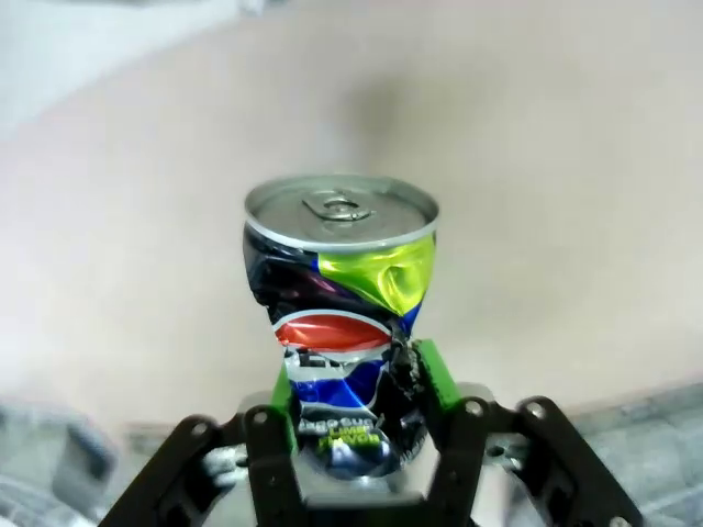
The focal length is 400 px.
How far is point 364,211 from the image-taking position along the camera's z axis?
4.46 inches

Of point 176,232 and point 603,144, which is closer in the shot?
point 603,144

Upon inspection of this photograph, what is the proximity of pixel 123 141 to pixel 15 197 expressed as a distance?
12.7cm

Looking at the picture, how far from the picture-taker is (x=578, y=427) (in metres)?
0.28

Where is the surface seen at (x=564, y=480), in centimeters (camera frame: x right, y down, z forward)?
(5.3, 5.3, 8.1)

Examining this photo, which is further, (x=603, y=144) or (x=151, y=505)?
(x=603, y=144)

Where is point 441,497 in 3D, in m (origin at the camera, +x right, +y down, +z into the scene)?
(0.020, 0.050, 0.077)

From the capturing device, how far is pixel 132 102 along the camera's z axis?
188 mm

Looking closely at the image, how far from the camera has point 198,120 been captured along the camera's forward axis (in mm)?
193

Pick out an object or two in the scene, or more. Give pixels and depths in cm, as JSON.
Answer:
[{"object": "dented blue-and-silver can", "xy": [342, 317], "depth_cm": 10.8}]

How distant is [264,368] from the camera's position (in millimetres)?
284

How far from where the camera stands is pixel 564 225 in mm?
207

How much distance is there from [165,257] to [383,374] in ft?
0.60

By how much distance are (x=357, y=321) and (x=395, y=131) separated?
0.384ft

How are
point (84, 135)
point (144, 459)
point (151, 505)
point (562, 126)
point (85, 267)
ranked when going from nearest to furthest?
point (151, 505)
point (562, 126)
point (84, 135)
point (85, 267)
point (144, 459)

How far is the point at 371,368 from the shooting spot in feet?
0.38

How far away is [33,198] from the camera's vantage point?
225 mm

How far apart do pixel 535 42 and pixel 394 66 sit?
71 millimetres
